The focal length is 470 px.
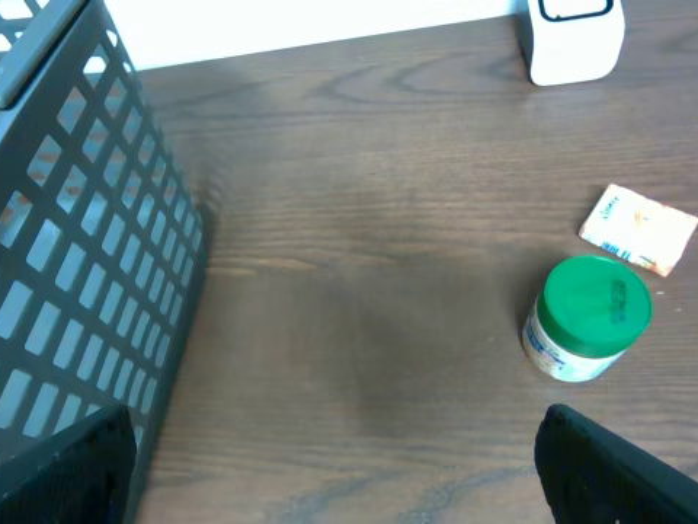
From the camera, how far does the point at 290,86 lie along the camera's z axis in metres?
0.587

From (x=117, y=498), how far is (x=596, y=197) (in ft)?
1.526

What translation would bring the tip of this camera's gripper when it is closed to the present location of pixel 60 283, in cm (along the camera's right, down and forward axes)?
(-15.0, -2.3, 15.1)

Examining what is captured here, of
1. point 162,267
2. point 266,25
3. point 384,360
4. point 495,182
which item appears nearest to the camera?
point 162,267

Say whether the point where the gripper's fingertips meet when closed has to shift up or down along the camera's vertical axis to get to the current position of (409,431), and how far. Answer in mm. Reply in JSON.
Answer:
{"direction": "down", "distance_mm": 97}

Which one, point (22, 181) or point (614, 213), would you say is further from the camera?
point (614, 213)

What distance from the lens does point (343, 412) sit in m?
0.381

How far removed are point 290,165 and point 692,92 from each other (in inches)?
16.77

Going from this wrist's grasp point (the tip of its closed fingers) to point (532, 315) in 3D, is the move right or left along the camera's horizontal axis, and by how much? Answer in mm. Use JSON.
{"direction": "right", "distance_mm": 140}

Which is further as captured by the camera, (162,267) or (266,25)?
(266,25)

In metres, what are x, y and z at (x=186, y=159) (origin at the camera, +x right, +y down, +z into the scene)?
(-0.191, -0.121, 0.549)

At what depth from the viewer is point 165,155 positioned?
354 mm

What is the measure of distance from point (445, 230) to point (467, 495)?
227 millimetres

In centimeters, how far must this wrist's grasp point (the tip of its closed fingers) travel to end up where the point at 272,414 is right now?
31.2

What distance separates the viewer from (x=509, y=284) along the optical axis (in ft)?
1.368

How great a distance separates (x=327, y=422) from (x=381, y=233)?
7.22 inches

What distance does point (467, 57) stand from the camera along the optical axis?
568mm

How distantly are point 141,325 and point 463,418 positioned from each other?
0.824ft

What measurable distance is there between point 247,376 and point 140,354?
9.9 cm

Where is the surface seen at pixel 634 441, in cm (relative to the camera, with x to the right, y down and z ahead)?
(20.5, 12.9, 34.3)

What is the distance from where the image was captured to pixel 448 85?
1.800 ft

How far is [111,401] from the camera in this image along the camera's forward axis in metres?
0.302

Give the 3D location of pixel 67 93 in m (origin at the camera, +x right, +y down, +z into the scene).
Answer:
(-0.141, -0.084, 0.231)

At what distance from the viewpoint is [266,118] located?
564 mm

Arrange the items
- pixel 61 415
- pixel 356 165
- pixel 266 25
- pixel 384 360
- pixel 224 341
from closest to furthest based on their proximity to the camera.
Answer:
pixel 61 415, pixel 384 360, pixel 224 341, pixel 356 165, pixel 266 25

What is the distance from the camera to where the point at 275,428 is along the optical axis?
1.250ft

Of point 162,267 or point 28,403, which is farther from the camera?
point 162,267
